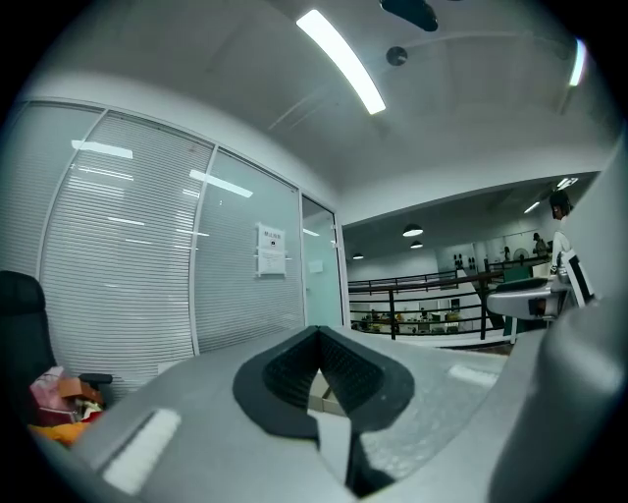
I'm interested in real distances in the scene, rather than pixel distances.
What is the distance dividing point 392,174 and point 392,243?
3358mm

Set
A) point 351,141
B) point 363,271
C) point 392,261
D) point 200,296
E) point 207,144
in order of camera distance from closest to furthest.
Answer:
point 200,296 < point 207,144 < point 351,141 < point 392,261 < point 363,271

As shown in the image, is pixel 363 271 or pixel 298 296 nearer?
pixel 298 296

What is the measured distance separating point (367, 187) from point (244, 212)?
2.067 meters

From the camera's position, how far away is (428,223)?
4.543 metres

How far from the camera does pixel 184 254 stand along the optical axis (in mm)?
797

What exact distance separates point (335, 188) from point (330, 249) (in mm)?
1201

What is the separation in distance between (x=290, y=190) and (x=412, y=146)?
6.997 ft

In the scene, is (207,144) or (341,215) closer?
(207,144)

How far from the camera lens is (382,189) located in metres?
2.207

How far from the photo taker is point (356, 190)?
2485mm

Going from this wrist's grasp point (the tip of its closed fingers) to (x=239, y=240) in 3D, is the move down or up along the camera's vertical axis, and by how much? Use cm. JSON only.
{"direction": "up", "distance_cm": 17.3}

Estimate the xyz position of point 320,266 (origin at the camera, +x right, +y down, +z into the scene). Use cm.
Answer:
(5.7, 16.4, 202.1)

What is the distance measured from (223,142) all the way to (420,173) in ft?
8.473

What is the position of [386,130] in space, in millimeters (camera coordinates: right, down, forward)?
(1168, -2087, 1917)

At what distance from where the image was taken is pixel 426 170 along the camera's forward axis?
177.0 centimetres

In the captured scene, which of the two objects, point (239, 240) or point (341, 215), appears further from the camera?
point (341, 215)

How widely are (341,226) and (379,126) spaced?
1.840 meters

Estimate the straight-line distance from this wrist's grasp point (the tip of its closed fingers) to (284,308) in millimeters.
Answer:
1385

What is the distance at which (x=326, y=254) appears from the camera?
2.187 m

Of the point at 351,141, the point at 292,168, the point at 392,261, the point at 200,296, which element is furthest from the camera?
the point at 392,261

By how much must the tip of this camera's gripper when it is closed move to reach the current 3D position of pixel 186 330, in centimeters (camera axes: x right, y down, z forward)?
(-84.0, 43.5, 60.5)

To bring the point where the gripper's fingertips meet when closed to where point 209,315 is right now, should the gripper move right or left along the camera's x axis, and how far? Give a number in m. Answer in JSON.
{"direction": "left", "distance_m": 0.750}

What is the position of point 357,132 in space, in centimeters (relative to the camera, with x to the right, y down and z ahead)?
(68.1, -201.8, 198.7)

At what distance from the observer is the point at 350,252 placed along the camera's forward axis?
5555mm

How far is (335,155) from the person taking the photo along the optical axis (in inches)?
97.86

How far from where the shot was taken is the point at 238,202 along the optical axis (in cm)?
116.9
